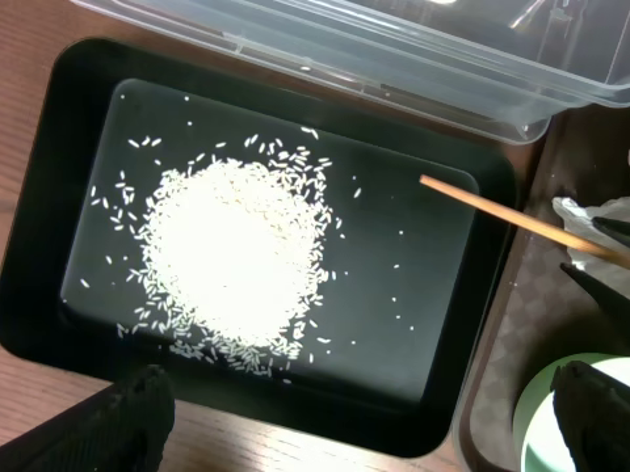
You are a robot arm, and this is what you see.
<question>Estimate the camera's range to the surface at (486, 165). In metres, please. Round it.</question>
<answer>Depth: 0.25 metres.</answer>
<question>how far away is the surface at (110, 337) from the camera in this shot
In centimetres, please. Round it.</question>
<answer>Estimated at 29 centimetres.</answer>
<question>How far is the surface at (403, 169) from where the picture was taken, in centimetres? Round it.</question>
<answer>Roughly 27 centimetres from the viewpoint.</answer>
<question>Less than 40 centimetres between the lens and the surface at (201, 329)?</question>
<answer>yes</answer>
